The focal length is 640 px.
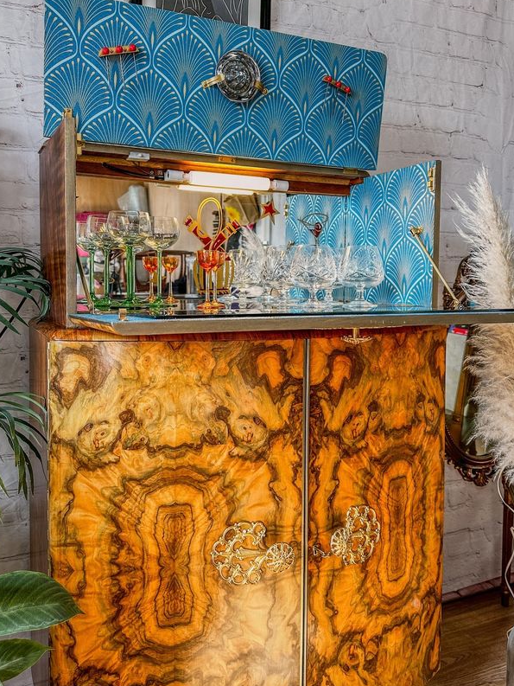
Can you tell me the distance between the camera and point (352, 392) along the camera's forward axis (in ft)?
5.04

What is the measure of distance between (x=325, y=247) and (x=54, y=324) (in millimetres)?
816

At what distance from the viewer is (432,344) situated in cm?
169

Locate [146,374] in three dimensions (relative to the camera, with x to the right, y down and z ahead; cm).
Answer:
(-23, 6, 132)

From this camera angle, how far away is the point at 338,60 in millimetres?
1768

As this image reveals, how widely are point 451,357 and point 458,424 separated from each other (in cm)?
26

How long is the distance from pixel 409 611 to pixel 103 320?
117 cm

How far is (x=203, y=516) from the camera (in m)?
1.39

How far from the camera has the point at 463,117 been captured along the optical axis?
2603mm

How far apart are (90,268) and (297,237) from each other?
0.72 m

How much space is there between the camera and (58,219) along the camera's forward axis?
144 cm

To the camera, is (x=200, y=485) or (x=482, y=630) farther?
(x=482, y=630)

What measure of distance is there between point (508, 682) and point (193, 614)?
104cm

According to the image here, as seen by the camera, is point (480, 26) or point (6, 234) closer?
point (6, 234)

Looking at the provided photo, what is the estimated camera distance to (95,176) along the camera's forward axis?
1.75 m

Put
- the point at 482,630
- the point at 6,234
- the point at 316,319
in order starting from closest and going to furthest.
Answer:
the point at 316,319 → the point at 6,234 → the point at 482,630

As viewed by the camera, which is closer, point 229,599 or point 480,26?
point 229,599

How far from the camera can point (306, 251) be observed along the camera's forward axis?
1.83 metres

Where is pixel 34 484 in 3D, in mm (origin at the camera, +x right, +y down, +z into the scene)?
(-601, 381, 1733)

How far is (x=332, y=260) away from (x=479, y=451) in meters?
1.14

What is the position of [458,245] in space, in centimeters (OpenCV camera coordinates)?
(83, -40, 265)

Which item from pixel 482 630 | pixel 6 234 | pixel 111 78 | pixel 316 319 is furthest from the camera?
pixel 482 630

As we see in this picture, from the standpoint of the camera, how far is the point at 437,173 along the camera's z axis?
1717mm
